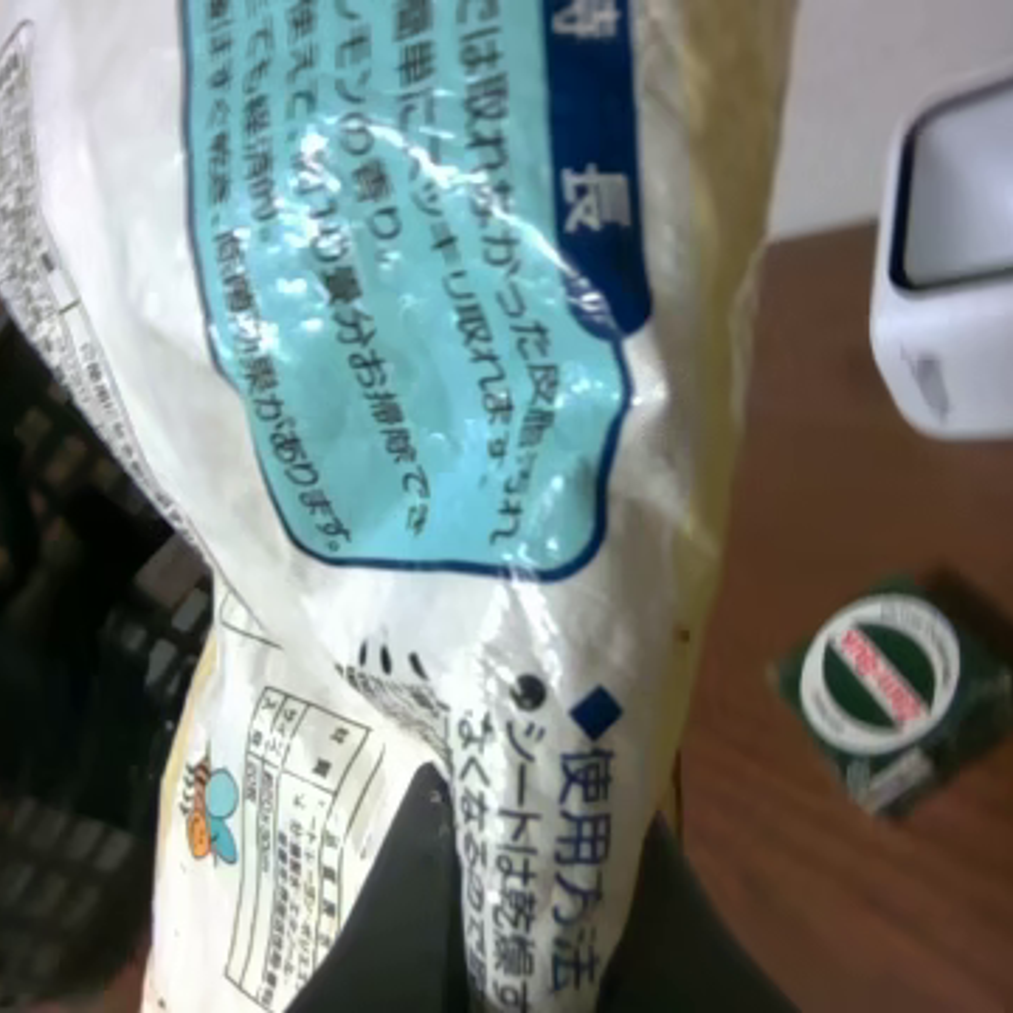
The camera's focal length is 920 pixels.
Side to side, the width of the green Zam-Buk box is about 60 mm.
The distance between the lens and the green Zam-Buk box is 301 mm.
